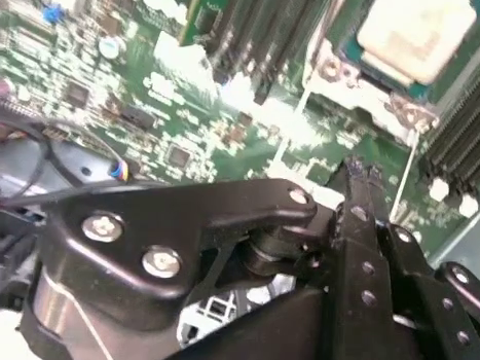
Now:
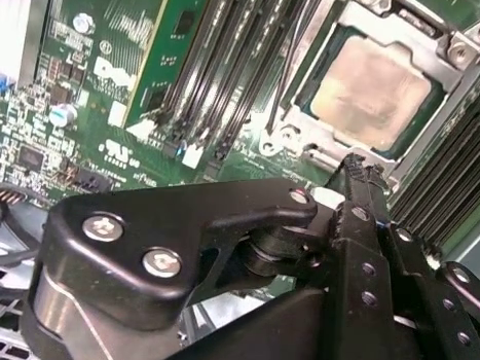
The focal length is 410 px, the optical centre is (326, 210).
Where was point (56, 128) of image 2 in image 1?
[103, 61]
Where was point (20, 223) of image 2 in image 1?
[63, 164]
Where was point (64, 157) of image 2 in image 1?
[109, 93]
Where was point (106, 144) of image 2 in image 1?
[151, 78]
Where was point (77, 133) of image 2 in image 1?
[124, 67]
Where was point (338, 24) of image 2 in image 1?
out of view
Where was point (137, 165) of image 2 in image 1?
[180, 101]
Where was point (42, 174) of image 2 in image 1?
[87, 111]
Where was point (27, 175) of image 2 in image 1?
[72, 112]
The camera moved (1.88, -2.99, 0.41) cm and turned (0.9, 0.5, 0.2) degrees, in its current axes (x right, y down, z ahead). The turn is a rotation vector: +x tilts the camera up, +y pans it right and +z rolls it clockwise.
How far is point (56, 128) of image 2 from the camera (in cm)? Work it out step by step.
In image 1: (103, 61)
Lens distortion: too large to triangulate
Depth ≈ 19.6 cm
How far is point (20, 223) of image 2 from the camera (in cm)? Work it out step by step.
In image 1: (63, 164)
Lens distortion: too large to triangulate
Depth ≈ 22.8 cm
